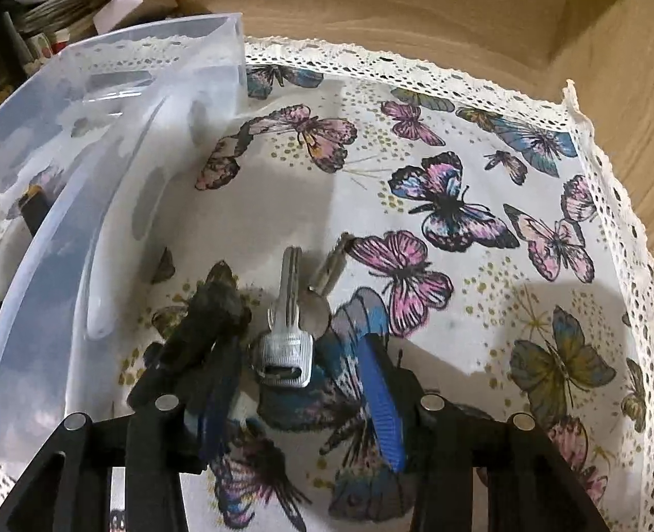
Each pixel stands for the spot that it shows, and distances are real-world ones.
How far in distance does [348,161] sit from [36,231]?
197 mm

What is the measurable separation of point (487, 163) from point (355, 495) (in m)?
0.211

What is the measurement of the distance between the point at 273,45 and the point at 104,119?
0.163m

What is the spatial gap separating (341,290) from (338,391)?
0.044 m

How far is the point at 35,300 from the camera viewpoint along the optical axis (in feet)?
0.196

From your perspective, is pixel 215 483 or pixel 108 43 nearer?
pixel 215 483

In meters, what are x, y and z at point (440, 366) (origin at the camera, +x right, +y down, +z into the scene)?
(0.048, 0.042, 0.123)

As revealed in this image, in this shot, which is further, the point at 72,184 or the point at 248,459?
the point at 248,459

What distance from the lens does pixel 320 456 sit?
102 mm

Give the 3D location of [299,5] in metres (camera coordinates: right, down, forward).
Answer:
(-0.021, -0.279, 0.256)

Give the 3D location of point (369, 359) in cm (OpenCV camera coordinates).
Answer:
(1.4, 3.1, 10.3)

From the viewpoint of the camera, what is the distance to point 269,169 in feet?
0.577

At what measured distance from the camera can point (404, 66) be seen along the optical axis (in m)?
0.233

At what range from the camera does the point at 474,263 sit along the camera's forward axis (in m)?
0.153

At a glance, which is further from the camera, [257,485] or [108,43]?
[108,43]

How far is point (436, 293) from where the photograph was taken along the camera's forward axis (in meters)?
0.142

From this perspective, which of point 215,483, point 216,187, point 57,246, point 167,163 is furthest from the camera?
point 216,187

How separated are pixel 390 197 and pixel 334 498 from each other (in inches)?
5.82

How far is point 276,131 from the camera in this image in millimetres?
195

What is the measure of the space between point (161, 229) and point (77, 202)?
2.90 inches

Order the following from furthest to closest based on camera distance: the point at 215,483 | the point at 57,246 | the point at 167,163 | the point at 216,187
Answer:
the point at 216,187 > the point at 167,163 > the point at 215,483 > the point at 57,246

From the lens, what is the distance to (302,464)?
100mm

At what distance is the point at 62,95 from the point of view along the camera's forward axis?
172mm
